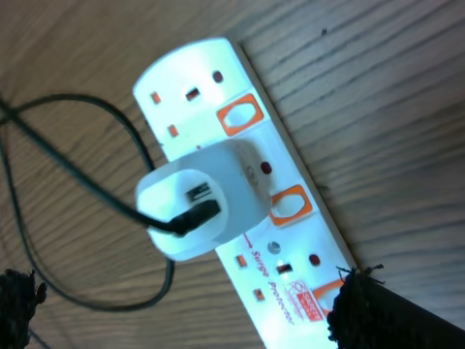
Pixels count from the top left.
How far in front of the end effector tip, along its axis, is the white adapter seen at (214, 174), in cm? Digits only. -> 5.8
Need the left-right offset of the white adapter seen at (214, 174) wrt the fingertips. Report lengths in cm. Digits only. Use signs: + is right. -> 1.1
